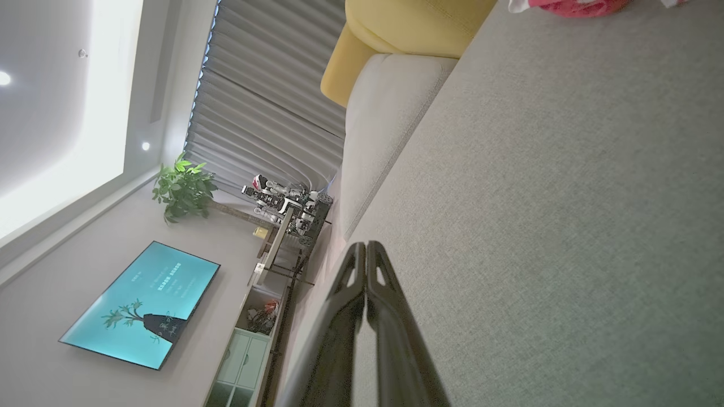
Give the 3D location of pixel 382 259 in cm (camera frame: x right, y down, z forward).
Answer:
(0.7, 1.9, 9.5)

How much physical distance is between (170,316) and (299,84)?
10.022 ft

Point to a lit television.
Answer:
[138,306]

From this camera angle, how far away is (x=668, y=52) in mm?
148

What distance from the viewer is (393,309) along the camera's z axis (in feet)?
0.241

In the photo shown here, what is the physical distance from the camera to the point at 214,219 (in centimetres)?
370.6

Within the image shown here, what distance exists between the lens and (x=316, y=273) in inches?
102.18

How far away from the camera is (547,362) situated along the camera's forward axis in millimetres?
156

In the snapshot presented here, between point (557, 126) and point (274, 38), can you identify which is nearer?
point (557, 126)

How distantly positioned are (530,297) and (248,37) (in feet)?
13.932

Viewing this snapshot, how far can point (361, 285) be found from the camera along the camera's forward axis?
0.082 metres

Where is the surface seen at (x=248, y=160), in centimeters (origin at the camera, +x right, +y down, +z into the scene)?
(-171.0, -64.9, 427.6)

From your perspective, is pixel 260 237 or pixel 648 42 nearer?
pixel 648 42

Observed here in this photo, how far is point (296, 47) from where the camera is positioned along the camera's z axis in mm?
3586

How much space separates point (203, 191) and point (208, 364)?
2225mm

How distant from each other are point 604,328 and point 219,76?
4446 mm

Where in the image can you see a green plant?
(184, 193)

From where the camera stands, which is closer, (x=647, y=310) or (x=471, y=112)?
(x=647, y=310)

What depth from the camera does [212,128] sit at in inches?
158.07
